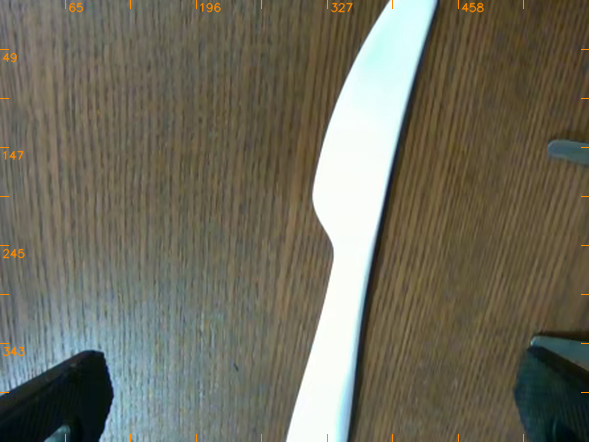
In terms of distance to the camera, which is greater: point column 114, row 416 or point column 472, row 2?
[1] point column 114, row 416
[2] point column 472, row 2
[1] point column 114, row 416
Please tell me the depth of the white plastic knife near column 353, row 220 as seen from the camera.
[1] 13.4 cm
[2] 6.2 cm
[1] 13.4 cm
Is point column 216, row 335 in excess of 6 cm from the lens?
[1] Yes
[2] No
[1] Yes
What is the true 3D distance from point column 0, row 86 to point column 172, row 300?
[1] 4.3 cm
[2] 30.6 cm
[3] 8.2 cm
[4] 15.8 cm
[3] 8.2 cm
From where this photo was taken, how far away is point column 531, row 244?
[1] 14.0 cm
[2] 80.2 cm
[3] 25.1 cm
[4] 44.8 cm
[1] 14.0 cm
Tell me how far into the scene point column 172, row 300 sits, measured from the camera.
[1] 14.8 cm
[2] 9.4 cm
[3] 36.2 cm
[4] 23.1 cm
[1] 14.8 cm
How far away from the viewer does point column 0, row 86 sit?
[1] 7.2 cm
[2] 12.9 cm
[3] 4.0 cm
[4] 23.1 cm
[2] 12.9 cm
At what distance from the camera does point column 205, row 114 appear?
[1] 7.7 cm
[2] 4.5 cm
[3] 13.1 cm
[3] 13.1 cm
